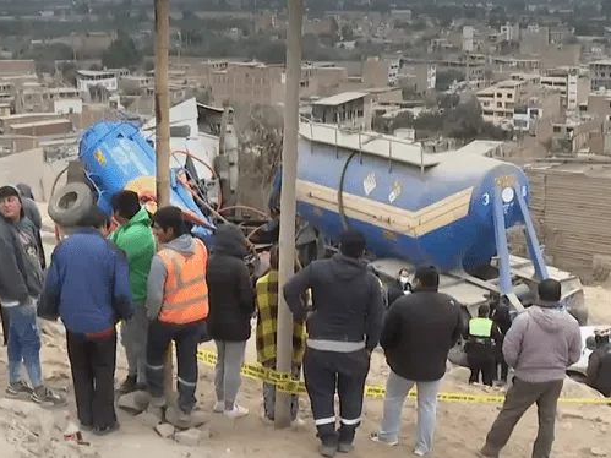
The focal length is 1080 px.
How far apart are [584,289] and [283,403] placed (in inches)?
516

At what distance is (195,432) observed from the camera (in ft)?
22.6

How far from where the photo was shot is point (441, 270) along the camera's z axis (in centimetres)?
1373

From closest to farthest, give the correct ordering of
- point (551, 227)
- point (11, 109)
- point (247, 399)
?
point (247, 399) → point (551, 227) → point (11, 109)

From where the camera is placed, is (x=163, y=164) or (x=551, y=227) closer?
(x=163, y=164)

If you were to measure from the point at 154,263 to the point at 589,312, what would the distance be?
12.1 m

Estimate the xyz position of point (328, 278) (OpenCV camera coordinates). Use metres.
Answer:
(0.14, 0.30, 6.49)

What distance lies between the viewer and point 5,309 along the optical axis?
7.25 metres

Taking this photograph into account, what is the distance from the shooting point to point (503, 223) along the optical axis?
13.3 meters

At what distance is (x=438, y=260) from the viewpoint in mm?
13639

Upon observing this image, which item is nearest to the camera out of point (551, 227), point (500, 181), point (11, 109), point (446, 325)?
point (446, 325)

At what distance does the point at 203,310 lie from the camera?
6847mm

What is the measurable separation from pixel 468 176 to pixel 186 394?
23.1 feet

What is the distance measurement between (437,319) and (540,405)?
1.02 m

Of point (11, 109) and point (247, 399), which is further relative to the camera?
point (11, 109)

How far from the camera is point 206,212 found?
15.3 m

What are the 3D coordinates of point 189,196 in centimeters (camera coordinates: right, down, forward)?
(-160, -45, 1483)

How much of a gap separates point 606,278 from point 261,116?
284 inches

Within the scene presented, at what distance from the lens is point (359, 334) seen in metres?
6.59

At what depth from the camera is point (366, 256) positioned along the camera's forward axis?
1468 centimetres

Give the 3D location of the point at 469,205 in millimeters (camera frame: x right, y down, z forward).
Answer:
(2018, -294, 13210)

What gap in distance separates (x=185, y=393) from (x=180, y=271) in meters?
0.91

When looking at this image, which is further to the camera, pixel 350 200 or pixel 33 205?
pixel 350 200
